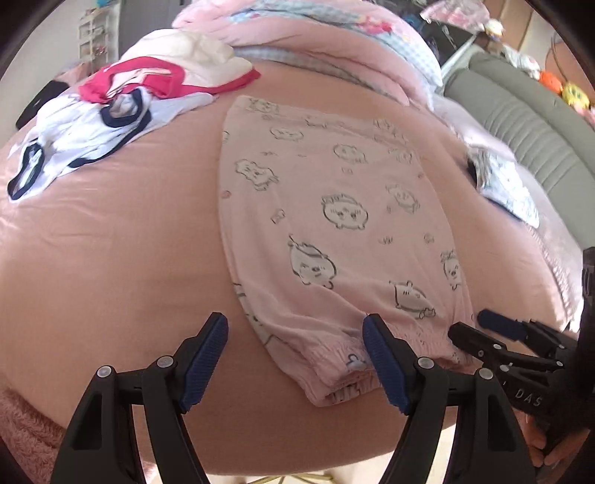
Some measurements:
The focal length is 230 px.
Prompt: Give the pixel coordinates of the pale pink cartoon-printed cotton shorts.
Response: column 335, row 238

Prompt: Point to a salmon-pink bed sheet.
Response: column 123, row 238

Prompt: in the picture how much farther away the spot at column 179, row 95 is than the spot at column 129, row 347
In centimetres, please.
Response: 17.1 centimetres

